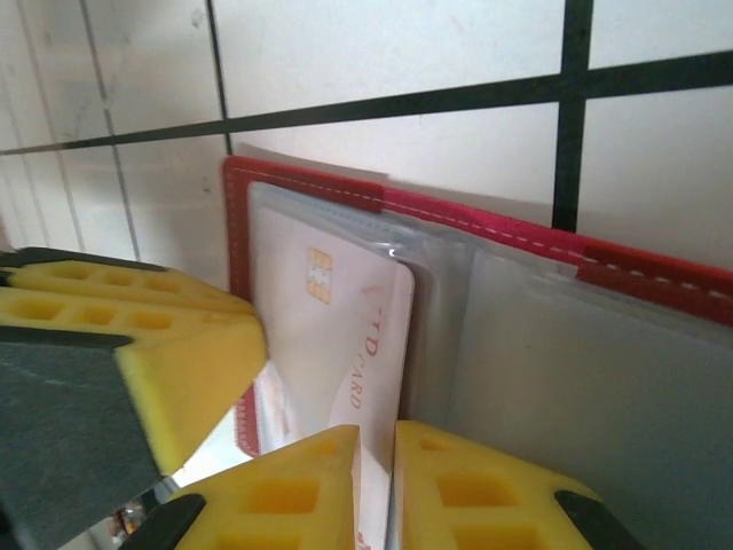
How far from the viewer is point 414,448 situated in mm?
77

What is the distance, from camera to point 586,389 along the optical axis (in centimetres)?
7.1

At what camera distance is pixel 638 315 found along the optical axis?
0.064m

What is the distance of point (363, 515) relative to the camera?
0.110m

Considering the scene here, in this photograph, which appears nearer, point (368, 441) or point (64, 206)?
point (368, 441)

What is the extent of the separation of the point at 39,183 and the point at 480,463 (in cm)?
37.2

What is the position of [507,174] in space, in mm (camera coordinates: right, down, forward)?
(24, -18, 76)

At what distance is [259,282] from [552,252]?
8.6 cm

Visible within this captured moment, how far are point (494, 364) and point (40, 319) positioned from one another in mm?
101

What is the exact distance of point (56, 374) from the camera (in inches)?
3.53

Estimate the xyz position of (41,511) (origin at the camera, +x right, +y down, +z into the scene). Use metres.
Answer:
(-0.071, 0.051, 0.098)

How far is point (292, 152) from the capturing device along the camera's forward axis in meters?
0.114

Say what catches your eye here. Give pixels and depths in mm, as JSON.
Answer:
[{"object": "card", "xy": [332, 332], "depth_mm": 107}]

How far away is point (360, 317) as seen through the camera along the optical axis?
0.321ft

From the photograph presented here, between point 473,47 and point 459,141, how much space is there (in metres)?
0.015

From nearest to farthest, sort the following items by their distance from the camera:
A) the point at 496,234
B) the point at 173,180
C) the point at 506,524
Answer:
the point at 506,524
the point at 496,234
the point at 173,180

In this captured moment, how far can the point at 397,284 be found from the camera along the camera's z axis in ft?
0.285

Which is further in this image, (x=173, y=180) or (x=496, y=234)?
(x=173, y=180)
